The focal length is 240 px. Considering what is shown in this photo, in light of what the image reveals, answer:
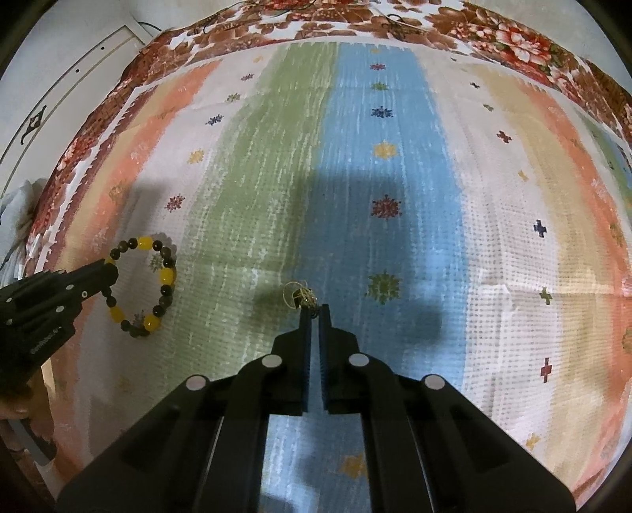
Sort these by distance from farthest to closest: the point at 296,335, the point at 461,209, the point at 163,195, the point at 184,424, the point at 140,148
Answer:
the point at 140,148 > the point at 163,195 > the point at 461,209 > the point at 296,335 > the point at 184,424

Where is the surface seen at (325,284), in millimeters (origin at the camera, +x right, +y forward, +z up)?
(6, 156, -19)

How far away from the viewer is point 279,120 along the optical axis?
0.738 ft

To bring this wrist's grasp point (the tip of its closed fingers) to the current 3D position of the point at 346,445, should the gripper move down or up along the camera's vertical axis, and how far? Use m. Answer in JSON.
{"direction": "down", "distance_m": 0.081}

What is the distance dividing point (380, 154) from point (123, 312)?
10.74 inches

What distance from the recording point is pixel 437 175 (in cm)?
17.3

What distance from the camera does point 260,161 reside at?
0.674ft

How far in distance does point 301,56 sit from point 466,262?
37.0cm

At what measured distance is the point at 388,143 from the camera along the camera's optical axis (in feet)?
0.63

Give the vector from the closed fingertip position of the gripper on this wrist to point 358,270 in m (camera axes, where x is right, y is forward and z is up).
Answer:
(0.026, 0.027, 0.027)

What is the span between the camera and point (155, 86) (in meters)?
0.37

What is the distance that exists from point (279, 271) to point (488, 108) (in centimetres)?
30.8

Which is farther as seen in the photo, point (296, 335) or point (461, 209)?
point (461, 209)

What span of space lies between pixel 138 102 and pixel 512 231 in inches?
27.04

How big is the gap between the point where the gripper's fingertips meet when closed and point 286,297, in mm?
35

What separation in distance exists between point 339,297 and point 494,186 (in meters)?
0.17

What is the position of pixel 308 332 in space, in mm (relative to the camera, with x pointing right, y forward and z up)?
(-3, 98, -33)

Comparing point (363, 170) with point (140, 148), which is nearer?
point (363, 170)

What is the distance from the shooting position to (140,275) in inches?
7.11

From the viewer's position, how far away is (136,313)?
0.17 meters

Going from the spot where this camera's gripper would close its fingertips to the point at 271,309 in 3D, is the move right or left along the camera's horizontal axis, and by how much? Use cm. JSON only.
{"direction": "left", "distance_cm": 3.0}

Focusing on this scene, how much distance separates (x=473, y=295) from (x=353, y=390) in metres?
0.12

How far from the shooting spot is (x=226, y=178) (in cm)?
20.4

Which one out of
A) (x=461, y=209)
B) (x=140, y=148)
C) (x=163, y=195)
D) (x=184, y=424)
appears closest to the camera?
(x=184, y=424)

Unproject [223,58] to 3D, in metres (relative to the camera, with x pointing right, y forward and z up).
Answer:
(-0.184, 0.338, 0.392)

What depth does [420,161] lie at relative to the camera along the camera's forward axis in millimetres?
180

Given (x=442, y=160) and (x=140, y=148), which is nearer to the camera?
(x=442, y=160)
